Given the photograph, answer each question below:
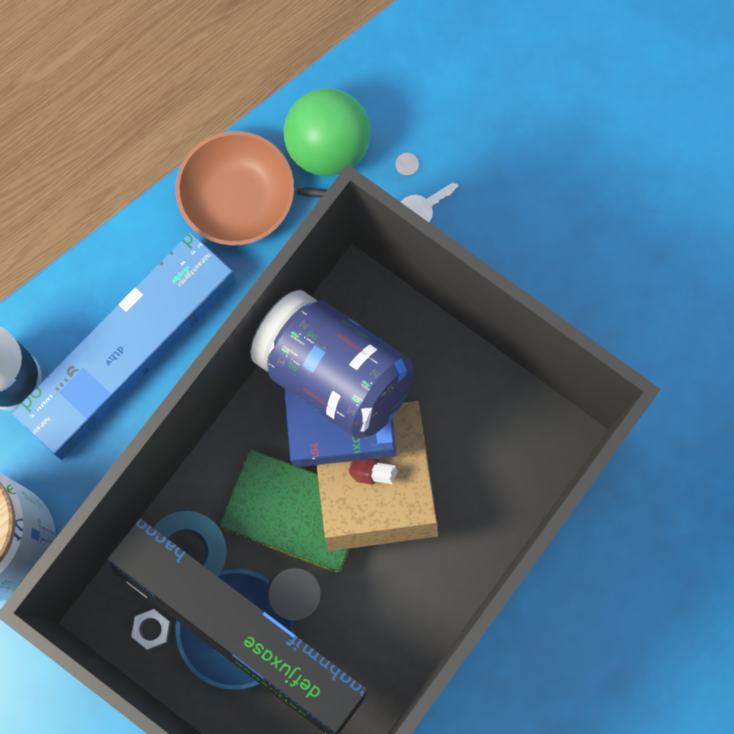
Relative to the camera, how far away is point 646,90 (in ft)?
4.41

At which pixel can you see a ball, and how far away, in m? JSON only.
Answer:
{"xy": [326, 131], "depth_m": 1.270}

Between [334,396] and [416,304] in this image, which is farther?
[416,304]

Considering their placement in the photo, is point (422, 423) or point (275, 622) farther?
point (422, 423)

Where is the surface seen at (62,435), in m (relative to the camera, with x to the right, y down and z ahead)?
(-0.225, 0.051, 1.256)

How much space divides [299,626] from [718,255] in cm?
43.1

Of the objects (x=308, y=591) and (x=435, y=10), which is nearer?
(x=308, y=591)

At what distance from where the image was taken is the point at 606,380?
1.17 metres

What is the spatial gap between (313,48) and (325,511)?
99.0 centimetres

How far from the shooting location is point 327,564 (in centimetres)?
124.5

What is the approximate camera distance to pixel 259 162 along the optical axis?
1.32 m

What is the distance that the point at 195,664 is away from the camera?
1231 millimetres

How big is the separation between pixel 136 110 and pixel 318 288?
830 mm

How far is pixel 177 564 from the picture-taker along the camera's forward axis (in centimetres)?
115.7

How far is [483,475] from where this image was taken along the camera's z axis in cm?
128.4

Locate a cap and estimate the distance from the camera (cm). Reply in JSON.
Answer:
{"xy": [293, 594], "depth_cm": 120.9}

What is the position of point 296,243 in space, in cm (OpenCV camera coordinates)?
(-4.8, -8.3, 114.6)

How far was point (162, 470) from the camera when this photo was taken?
4.048ft

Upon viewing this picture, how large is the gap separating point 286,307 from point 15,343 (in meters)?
0.20
